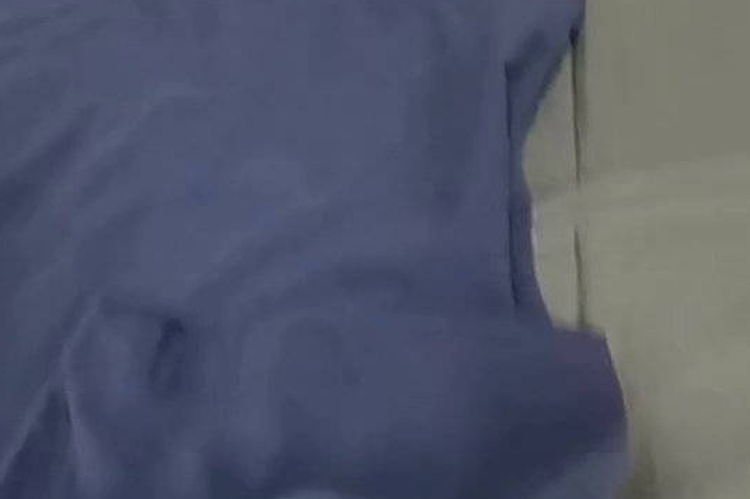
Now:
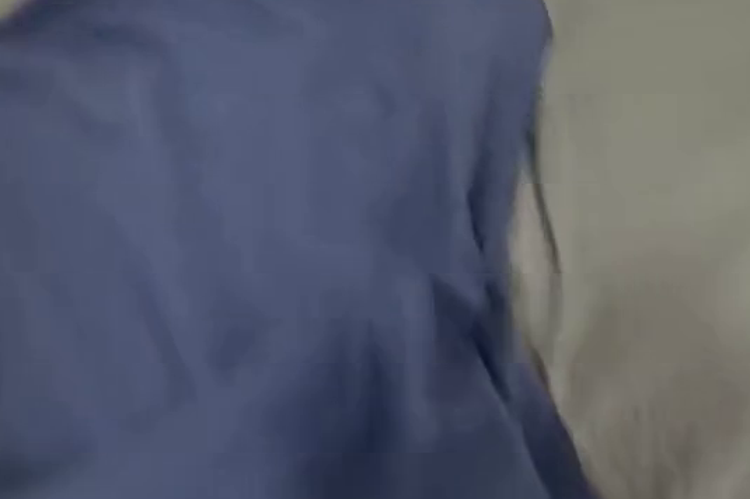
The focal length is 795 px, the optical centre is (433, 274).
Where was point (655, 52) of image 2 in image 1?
[718, 198]
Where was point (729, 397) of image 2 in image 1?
out of view
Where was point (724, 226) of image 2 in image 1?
out of view
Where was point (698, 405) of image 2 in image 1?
out of view
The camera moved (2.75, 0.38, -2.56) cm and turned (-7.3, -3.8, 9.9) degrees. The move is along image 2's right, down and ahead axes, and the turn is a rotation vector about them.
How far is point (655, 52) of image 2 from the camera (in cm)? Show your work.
Match in image 1: (718, 198)
Lens distortion: too large to triangulate
Depth by eye ≈ 28.7 cm
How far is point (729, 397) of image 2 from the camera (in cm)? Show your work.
Match in image 1: out of view, so can't triangulate
Depth by eye ≈ 21.7 cm
